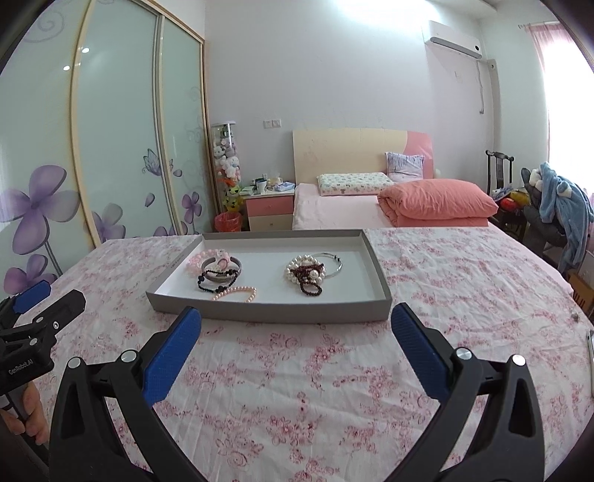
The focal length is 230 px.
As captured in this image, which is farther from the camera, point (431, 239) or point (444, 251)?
point (431, 239)

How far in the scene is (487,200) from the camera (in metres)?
1.008

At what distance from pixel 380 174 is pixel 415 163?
40.4 centimetres

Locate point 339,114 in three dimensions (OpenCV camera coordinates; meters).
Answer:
(0.435, -1.275, 2.024)

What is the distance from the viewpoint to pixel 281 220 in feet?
6.973

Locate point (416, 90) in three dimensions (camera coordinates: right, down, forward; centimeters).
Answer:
(130.2, -163.4, 183.2)

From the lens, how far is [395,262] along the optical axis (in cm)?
37.1

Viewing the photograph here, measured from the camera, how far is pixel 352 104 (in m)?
1.971

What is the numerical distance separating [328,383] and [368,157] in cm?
227.2

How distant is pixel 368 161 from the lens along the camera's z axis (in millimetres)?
2135

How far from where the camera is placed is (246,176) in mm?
2322

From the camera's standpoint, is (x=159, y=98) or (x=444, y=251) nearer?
(x=444, y=251)

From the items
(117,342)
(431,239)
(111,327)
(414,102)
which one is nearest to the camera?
(117,342)

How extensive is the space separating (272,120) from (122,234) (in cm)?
174.0

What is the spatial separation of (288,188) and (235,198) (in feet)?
1.763

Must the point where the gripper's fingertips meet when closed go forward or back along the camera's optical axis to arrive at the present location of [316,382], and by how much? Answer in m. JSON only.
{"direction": "forward", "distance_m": 0.059}

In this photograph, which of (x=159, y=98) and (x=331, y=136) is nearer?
(x=159, y=98)

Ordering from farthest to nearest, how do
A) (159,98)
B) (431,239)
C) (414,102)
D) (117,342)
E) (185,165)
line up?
(414,102)
(185,165)
(159,98)
(431,239)
(117,342)

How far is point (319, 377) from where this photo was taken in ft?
0.636

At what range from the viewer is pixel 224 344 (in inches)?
9.29

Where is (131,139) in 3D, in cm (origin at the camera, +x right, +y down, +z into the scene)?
(-102.4, -63.2, 104.6)

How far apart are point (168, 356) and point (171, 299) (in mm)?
230

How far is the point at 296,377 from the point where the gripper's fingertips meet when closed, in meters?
0.117

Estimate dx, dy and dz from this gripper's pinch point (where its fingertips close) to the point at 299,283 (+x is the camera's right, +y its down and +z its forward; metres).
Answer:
(0.003, 0.025, 0.202)

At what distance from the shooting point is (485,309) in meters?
0.231

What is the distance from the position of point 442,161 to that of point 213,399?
9.357 feet

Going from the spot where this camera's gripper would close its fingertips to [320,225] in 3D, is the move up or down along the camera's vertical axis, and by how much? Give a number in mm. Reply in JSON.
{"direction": "up", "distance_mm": 123}
